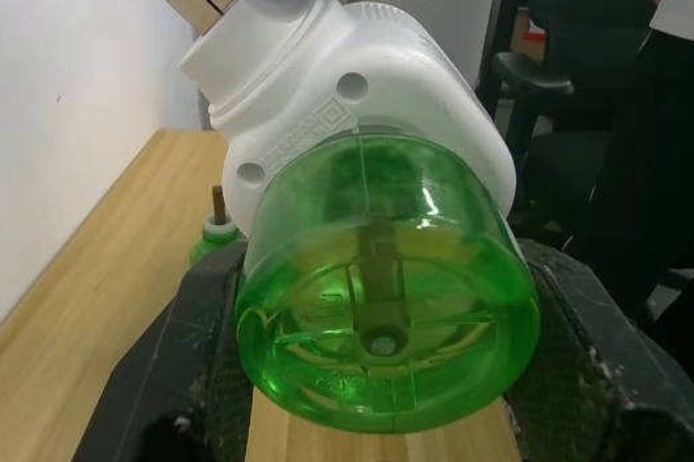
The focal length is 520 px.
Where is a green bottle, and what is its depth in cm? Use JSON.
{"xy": [389, 315], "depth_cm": 6.9}
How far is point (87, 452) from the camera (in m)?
0.06
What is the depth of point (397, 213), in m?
0.07
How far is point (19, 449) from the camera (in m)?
0.22
